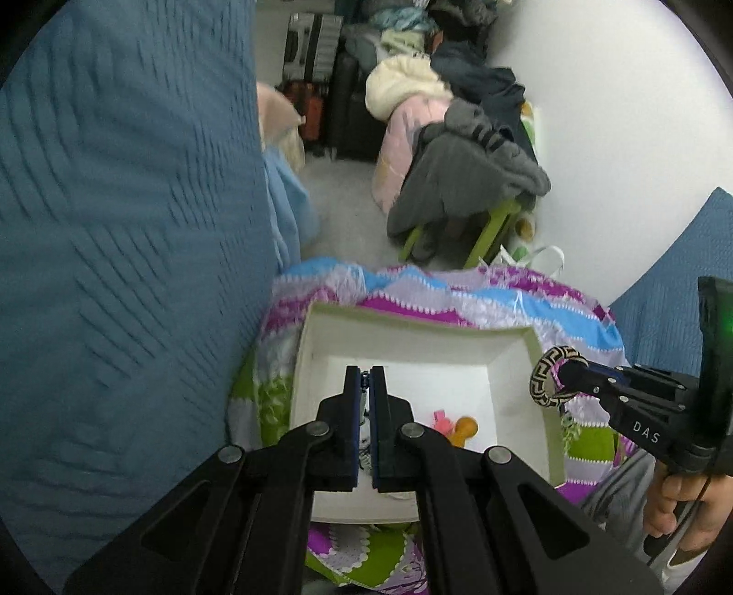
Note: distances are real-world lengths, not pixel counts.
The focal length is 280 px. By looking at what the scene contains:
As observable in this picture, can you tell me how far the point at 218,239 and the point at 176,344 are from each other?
0.077 meters

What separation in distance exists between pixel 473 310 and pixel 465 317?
2.8 cm

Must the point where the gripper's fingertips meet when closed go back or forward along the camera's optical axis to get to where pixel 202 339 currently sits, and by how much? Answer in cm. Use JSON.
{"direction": "forward", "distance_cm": 2.1}

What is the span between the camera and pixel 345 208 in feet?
3.898

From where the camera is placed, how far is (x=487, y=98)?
73.1 cm

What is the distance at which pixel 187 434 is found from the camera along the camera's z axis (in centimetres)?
12.0

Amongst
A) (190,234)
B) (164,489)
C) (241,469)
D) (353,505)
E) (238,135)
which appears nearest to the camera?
(241,469)

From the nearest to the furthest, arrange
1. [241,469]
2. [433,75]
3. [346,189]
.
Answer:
[241,469] → [433,75] → [346,189]

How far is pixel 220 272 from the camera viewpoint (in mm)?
174

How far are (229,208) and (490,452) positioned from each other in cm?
20.1

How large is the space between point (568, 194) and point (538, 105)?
1.355 ft

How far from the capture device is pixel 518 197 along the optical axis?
649 millimetres

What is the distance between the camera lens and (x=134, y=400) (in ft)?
0.259

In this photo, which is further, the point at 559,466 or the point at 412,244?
the point at 412,244

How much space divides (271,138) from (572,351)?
41.5 centimetres

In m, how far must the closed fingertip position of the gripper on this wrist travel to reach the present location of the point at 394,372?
0.207

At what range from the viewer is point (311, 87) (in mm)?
1093

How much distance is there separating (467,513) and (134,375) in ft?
0.394

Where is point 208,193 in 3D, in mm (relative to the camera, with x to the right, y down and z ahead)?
(-92, -65, 140)

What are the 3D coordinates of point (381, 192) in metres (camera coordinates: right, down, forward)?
(0.082, -0.477, 1.157)

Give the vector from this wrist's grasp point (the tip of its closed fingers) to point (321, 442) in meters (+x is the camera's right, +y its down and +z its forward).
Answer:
(-0.011, 0.004, -0.059)

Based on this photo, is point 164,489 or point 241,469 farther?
point 164,489

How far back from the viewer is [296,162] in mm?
639

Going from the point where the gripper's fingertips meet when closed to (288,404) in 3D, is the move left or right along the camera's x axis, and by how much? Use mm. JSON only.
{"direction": "left", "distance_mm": 53}

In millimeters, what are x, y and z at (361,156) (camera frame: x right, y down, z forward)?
(-7, -814, 1433)

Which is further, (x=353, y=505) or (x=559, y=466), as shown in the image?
(x=353, y=505)

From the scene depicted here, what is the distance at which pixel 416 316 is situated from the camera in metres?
0.373
